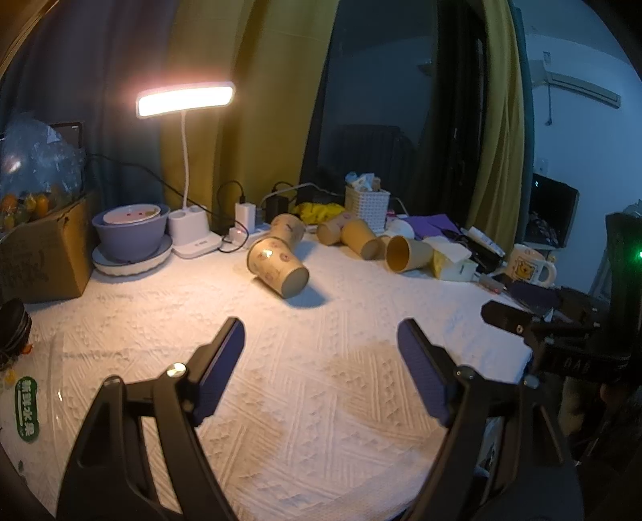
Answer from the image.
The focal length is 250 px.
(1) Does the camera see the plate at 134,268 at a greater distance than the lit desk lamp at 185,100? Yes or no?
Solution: Yes.
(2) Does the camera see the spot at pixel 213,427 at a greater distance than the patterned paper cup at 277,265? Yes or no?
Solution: No.
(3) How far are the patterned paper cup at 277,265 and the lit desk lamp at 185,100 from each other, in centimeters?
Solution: 28.8 cm.
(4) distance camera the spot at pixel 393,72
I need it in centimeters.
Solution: 77.9 cm.
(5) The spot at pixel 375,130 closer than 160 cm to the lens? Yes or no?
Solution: Yes.
